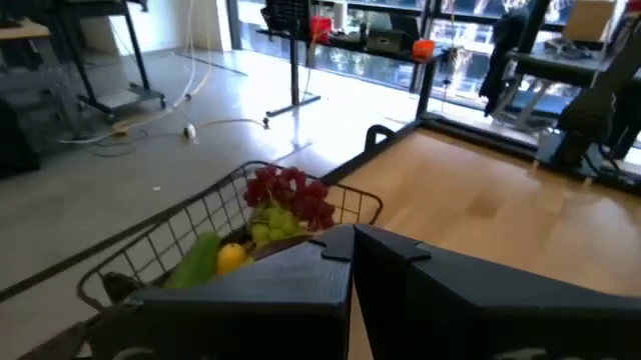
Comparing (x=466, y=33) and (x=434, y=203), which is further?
(x=466, y=33)

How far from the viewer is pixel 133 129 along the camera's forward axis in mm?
2858

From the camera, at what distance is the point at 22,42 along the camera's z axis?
241.8cm

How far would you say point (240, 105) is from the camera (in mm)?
3422

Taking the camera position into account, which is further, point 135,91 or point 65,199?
point 135,91

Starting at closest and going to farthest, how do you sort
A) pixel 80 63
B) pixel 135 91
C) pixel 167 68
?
pixel 80 63 → pixel 135 91 → pixel 167 68

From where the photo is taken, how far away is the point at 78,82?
10.418 ft

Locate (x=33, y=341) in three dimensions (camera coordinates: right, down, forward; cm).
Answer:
(-111.7, 61.1, 124.1)

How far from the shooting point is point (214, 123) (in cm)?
302.5

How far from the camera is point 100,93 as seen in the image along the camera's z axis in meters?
3.233

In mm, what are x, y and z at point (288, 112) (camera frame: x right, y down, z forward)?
(-347, -725, 3319)

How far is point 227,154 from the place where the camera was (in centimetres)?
254.8

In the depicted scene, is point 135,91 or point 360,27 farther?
point 135,91

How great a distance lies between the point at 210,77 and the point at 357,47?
2385mm

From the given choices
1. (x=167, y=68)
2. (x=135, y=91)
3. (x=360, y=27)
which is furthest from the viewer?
(x=167, y=68)

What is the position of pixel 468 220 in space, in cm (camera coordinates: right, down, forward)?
(26.6, 6.8, 59.3)

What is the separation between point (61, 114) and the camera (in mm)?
2807

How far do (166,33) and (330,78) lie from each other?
7.687 feet

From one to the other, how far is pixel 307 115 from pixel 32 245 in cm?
233.6

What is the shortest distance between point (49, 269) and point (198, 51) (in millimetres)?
4044

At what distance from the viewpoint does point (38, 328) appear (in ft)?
4.216

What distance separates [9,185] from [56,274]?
1.087 m

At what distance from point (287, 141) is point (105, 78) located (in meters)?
2.430
